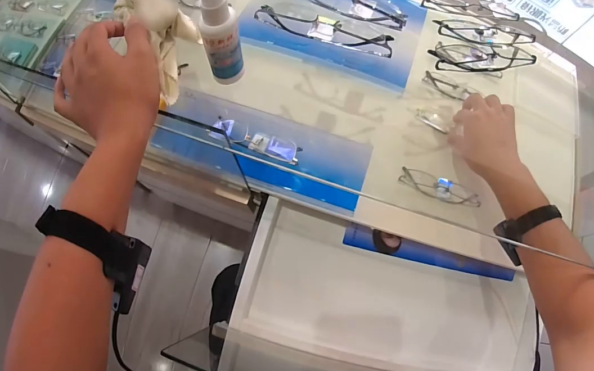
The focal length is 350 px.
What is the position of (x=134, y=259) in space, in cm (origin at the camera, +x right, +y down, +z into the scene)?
(-15.0, 6.3, 28.3)

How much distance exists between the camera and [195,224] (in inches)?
45.47

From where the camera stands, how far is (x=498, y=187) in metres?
0.390

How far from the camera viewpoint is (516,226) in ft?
1.357

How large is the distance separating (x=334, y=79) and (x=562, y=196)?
1.521 feet

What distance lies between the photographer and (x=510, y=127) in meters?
0.423

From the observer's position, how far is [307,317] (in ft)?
1.646

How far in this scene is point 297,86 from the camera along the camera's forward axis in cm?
53.9

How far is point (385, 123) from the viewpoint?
528 mm

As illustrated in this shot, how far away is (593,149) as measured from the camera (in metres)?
1.420

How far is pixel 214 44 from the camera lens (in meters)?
0.246

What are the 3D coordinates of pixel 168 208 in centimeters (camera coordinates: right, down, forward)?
(-46.1, 7.7, 116.7)

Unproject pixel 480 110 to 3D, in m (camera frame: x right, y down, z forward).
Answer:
(0.258, -0.111, 0.435)
